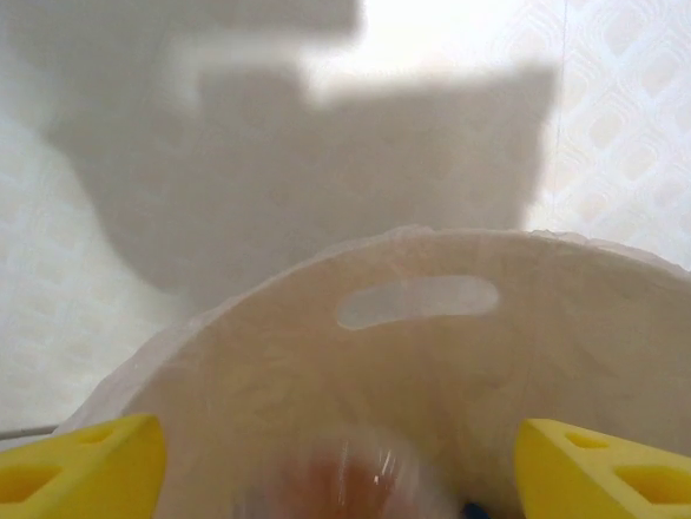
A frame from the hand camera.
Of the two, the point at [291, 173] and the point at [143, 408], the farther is the point at [291, 173].
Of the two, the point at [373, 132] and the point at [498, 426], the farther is the point at [373, 132].
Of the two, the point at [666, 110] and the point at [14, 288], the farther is the point at [14, 288].
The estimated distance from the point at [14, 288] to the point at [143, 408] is 33 cm.
